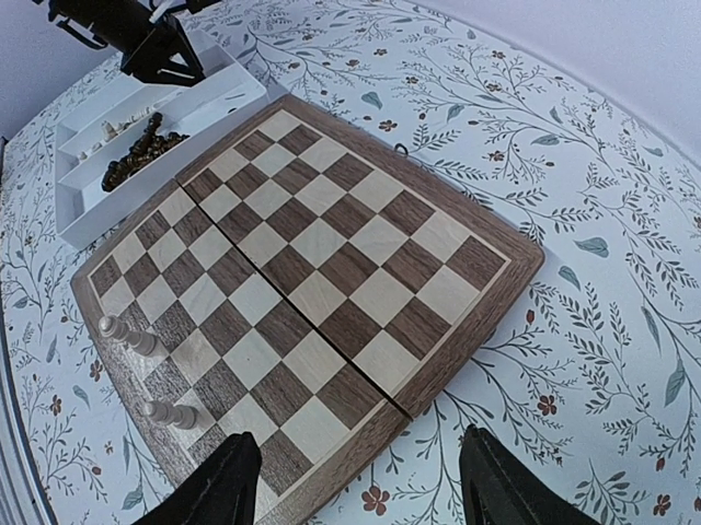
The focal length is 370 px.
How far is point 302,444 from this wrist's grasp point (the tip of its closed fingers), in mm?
122

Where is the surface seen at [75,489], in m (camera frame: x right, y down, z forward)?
(-0.233, 0.193, 0.212)

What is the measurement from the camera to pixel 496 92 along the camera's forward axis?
35.2 cm

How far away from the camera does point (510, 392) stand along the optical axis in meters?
0.219

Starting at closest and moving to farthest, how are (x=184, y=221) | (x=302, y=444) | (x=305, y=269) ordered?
(x=302, y=444)
(x=305, y=269)
(x=184, y=221)

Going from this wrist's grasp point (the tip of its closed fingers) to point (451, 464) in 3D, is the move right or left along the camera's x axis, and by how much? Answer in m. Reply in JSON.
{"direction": "right", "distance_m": 0.061}

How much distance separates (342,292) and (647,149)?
1.149 feet

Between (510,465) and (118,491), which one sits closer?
(510,465)

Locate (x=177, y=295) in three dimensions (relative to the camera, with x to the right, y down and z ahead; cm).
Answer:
(-12.9, 2.7, 25.6)

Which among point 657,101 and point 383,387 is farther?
point 657,101

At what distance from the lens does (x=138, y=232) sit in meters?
0.291

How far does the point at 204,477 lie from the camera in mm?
68

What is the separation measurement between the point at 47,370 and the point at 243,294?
23.5cm

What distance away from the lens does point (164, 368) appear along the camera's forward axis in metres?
0.231

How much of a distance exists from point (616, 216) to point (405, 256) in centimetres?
19.7

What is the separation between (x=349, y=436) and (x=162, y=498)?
154 millimetres

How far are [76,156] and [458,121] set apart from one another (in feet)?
1.589

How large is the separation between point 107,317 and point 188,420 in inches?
3.29

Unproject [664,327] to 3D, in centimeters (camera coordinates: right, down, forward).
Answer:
(24.2, 5.3, 21.6)

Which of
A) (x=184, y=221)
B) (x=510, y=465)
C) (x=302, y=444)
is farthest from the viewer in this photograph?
(x=184, y=221)

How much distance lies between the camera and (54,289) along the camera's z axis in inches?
12.21

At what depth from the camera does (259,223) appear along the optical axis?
275 millimetres

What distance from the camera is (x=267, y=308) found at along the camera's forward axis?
0.241 meters

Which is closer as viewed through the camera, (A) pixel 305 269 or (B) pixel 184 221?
(A) pixel 305 269

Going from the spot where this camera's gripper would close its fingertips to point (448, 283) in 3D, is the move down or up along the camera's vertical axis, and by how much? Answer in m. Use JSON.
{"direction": "up", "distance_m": 0.037}

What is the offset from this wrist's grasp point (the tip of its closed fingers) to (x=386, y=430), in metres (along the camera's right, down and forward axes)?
(0.018, 0.044, 0.103)

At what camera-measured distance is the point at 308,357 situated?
22.3cm
